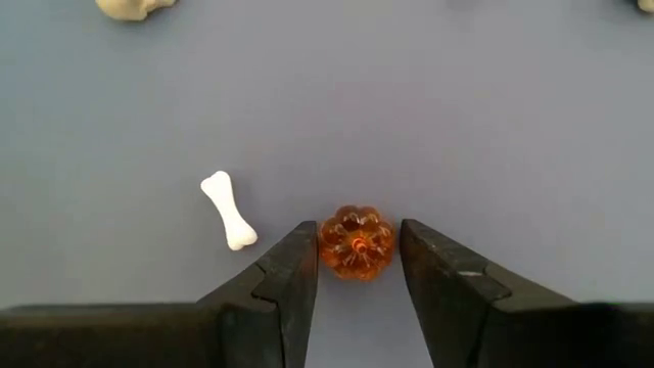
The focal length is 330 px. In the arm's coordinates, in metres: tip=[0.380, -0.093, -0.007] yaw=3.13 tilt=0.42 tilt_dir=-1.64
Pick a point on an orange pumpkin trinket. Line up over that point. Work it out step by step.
Orange pumpkin trinket: pixel (356, 243)
Spot straight below the gripper: (356, 239)
Offset right in the image: about -0.002 m
Offset up in the image: about 0.000 m
Image right, in the arm's axes = (cos(yaw), sin(yaw)) = (cos(3.13), sin(3.13)) = (-1.000, 0.012)
Image up, in the arm's axes = (-sin(yaw), cos(yaw)) = (-0.012, -1.000)
Move = offset right * image right + offset up * image up = -0.002 * (-1.000, 0.012) + 0.000 * (-0.012, -1.000) = (0.002, 0.000) m
New position = tip + move = (0.380, -0.093) + (0.002, 0.000) = (0.382, -0.093) m
Distance to move = sqrt(0.002^2 + 0.000^2) = 0.002 m
Lined up already (within 0.02 m)? 0.002 < 0.02, so yes
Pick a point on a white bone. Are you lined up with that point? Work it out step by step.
White bone: pixel (227, 222)
Spot straight below the gripper: (356, 239)
Offset right in the image: about -0.042 m
Offset up in the image: about 0.006 m
Image right, in the arm's axes = (cos(yaw), sin(yaw)) = (cos(3.13), sin(3.13)) = (-1.000, 0.012)
Image up, in the arm's axes = (-sin(yaw), cos(yaw)) = (-0.012, -1.000)
Move = offset right * image right + offset up * image up = -0.042 * (-1.000, 0.012) + 0.006 * (-0.012, -1.000) = (0.042, -0.007) m
New position = tip + move = (0.380, -0.093) + (0.042, -0.007) = (0.422, -0.100) m
Distance to move = sqrt(0.042^2 + (-0.007)^2) = 0.043 m
Lined up (within 0.02 m)? 0.043 >= 0.02, so no
